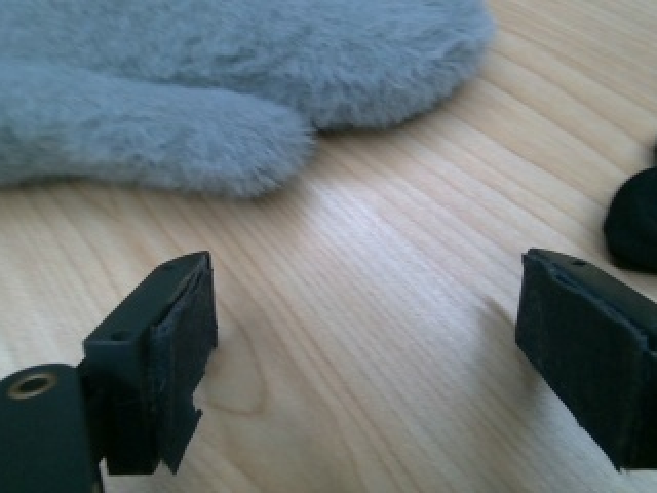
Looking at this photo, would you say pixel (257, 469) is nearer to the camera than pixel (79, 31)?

yes

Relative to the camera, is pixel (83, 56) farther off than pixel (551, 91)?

no

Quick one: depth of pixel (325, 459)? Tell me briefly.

Pixel (325, 459) sits about 9 centimeters away.

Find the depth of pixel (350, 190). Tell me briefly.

It's roughly 12 centimeters from the lens.

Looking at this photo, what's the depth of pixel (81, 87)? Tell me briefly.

Roughly 10 centimeters.

